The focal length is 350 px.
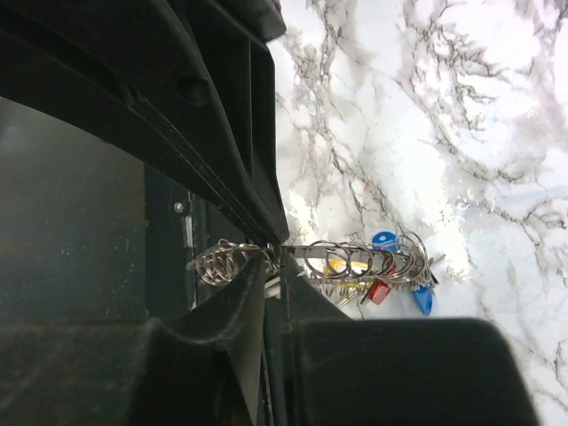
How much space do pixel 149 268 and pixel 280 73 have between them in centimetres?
26.6

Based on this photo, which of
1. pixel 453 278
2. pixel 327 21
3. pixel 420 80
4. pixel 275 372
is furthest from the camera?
pixel 327 21

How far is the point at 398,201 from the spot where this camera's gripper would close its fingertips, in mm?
199

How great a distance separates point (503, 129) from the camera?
29.9 cm

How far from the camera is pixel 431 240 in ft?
0.96

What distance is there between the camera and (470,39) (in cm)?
33.2

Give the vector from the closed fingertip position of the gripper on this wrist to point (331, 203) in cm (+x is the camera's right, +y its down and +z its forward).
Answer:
(4.9, -3.0, 18.6)

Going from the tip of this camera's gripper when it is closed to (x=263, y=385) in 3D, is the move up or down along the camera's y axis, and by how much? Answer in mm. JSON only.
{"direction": "down", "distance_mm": 135}

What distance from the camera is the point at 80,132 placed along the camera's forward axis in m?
0.49

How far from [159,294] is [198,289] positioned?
0.05 meters

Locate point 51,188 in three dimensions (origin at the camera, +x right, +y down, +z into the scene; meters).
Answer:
(-0.327, -0.037, 0.481)

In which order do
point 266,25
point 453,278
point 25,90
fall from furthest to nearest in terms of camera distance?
point 453,278, point 266,25, point 25,90

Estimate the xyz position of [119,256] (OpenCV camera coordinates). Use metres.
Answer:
(-0.195, 0.048, 0.405)

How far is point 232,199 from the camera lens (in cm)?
12.3

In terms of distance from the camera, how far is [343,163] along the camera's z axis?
0.34m

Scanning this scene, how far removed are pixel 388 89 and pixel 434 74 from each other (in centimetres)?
4.4

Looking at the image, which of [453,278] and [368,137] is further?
[368,137]

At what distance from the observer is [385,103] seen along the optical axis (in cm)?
34.5

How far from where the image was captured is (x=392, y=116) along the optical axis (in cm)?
33.8

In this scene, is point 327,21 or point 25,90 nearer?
point 25,90

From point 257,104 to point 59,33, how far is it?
80mm

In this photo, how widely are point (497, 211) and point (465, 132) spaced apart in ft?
0.25

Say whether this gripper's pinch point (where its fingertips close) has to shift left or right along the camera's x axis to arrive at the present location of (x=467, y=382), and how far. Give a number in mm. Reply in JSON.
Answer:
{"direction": "right", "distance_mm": 22}

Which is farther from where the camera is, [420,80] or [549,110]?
[420,80]

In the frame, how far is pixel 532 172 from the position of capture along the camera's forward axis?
282mm

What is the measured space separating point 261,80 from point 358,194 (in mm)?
207

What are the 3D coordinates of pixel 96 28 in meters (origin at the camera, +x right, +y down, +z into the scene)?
(-0.037, -0.037, 0.068)
